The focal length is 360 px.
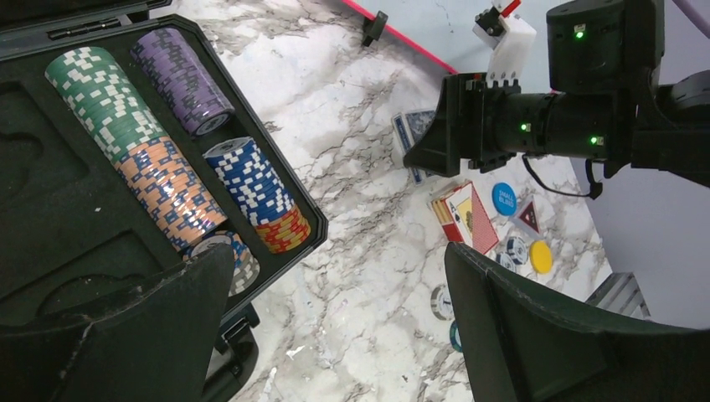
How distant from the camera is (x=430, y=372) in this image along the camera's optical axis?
0.395m

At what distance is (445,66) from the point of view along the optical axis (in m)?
0.473

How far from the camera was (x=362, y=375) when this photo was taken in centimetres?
34.9

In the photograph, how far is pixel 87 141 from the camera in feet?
0.728

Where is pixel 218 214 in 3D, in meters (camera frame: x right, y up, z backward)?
(-0.094, -0.006, -0.242)

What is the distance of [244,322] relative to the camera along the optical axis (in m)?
0.258

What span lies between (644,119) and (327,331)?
1.004ft

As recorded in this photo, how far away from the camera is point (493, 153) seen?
36.9cm

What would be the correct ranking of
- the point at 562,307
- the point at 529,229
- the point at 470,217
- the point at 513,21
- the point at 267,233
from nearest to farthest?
the point at 562,307 → the point at 267,233 → the point at 513,21 → the point at 470,217 → the point at 529,229

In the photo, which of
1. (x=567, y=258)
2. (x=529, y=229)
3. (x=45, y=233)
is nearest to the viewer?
(x=45, y=233)

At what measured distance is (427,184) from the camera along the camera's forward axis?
0.454 m

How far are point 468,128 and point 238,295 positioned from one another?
0.263m

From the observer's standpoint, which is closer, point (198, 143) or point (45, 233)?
point (45, 233)

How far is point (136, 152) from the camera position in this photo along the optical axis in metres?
0.221

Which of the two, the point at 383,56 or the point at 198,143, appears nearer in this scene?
the point at 198,143

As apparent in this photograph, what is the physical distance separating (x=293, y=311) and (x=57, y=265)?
17.7cm

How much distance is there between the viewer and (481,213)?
1.532 feet

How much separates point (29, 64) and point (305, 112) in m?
0.215

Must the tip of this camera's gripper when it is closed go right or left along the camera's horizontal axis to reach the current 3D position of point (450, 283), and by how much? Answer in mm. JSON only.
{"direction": "right", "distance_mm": 44}

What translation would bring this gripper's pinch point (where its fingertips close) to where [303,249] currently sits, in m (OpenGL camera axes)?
(-0.036, -0.016, -0.138)

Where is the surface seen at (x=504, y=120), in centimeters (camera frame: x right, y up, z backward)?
(13.8, 8.1, -34.2)

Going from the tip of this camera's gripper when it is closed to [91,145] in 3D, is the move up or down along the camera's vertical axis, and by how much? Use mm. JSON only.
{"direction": "up", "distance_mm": 56}

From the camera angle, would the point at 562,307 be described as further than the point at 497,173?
No

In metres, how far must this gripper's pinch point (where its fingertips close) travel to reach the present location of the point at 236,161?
0.145

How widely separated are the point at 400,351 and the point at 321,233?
170mm

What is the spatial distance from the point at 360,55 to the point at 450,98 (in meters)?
0.150

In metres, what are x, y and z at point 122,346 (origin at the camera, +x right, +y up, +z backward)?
(-0.050, -0.030, -0.077)
